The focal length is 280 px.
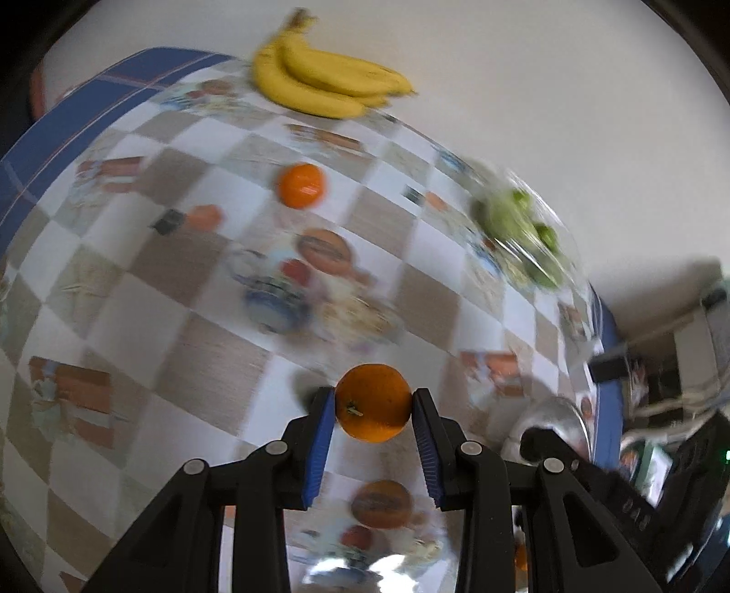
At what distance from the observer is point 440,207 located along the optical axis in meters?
0.302

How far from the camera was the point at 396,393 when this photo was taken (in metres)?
0.116

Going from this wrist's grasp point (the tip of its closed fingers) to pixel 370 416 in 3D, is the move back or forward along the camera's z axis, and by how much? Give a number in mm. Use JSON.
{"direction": "back", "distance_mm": 18}

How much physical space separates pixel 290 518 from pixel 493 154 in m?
0.506

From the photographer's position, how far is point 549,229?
35.5 centimetres

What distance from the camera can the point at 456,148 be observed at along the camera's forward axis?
14.33 inches

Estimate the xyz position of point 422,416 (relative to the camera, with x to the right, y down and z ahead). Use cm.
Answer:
(2.0, 3.6, 10.1)

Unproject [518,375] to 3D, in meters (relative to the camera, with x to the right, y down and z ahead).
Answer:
(0.165, 0.060, 0.276)

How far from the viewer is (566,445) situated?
0.133 m

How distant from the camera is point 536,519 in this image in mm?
53

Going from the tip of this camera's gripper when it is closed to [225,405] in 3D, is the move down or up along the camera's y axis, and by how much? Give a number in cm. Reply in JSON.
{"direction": "down", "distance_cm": 1.8}

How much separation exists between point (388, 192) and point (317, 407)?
241mm

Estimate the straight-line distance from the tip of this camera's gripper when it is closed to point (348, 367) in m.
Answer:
0.070

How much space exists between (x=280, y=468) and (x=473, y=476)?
0.056 meters

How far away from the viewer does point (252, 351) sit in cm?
17.4

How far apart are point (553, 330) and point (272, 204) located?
38.1cm

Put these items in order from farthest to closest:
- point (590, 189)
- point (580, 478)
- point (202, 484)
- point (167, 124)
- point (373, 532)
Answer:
point (590, 189) > point (167, 124) > point (373, 532) > point (580, 478) > point (202, 484)

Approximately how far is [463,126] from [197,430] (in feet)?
1.561

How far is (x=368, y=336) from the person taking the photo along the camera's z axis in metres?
0.213

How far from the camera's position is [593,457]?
0.317 meters

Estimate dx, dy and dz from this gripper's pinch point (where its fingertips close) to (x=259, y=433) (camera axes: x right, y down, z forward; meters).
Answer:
(-0.070, 0.037, 0.028)

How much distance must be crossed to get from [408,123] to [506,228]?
0.730 ft

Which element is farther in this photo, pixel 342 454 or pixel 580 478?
pixel 342 454

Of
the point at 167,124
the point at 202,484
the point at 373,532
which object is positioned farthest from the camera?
the point at 167,124

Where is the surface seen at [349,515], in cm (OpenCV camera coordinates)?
(-1.5, 13.6, 16.2)

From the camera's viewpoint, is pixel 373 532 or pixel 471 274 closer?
pixel 373 532
